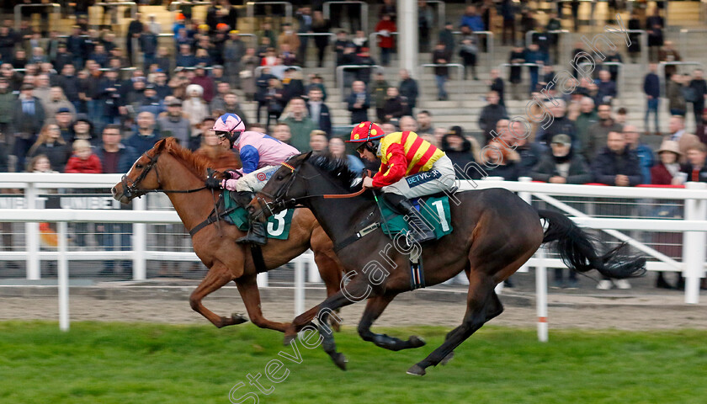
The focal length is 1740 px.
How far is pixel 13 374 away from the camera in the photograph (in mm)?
10336

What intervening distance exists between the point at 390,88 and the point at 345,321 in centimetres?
712

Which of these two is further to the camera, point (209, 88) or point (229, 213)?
point (209, 88)

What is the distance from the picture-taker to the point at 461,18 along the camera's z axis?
27.3 metres

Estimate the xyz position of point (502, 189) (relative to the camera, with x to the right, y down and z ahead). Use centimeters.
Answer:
(99, -8, 1155)

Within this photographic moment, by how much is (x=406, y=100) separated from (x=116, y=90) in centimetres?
354

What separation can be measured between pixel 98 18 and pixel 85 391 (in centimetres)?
1868

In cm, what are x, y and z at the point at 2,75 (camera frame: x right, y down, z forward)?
(-438, -158, 2166)

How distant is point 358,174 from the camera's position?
1216 centimetres

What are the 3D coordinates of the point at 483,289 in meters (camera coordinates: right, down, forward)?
(0.82, 0.56, 11.01)

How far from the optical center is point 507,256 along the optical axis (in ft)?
36.4

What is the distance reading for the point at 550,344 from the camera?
11953 mm

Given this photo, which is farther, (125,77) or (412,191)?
(125,77)

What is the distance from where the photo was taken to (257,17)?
27.2 m

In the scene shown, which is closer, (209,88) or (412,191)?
(412,191)

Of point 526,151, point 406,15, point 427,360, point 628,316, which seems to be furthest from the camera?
point 406,15

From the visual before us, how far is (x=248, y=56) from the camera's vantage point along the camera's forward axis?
23781 mm

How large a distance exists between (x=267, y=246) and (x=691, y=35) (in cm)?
1632

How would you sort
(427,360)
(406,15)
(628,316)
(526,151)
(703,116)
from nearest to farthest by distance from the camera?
(427,360), (628,316), (526,151), (703,116), (406,15)

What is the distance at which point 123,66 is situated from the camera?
902 inches

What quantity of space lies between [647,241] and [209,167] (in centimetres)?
372

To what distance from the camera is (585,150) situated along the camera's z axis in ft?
57.6

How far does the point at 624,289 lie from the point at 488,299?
138 inches
